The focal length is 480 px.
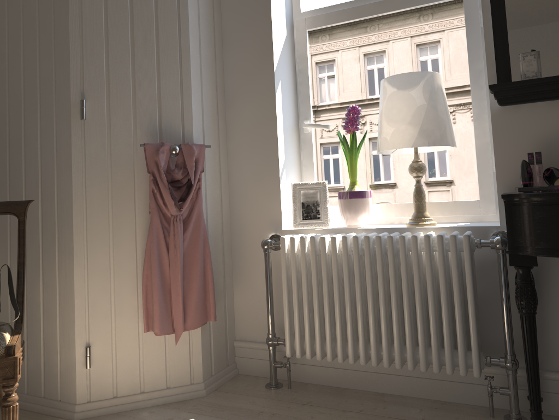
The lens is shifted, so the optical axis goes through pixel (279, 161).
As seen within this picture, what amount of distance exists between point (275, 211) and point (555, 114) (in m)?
1.25

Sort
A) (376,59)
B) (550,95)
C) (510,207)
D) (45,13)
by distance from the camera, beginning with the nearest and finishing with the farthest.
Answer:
(510,207), (550,95), (45,13), (376,59)

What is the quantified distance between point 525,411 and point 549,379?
0.16 m

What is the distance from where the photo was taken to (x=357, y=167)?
2.42 metres

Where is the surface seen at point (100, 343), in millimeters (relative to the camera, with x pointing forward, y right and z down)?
(2007, -745, 758)

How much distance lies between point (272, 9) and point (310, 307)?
1435mm

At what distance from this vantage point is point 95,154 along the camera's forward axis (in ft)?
6.77

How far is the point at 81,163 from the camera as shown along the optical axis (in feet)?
6.70

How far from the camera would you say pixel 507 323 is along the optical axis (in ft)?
5.79

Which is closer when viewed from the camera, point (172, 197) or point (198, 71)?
point (172, 197)

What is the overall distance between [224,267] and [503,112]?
56.4 inches

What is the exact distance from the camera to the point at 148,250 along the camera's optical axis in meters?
2.04

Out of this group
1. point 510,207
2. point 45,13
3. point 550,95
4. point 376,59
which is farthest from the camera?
point 376,59

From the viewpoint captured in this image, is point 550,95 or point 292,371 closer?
point 550,95

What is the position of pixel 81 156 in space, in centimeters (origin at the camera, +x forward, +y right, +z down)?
(205, -84, -2)

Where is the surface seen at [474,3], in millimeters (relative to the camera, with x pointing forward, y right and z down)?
(2195, 887, -721)

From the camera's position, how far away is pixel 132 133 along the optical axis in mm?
2123

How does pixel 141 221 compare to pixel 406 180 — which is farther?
pixel 406 180

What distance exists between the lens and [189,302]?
2.10m

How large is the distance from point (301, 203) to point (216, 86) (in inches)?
28.6

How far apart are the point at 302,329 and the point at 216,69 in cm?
131

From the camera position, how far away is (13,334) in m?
1.57

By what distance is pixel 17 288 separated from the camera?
5.76ft
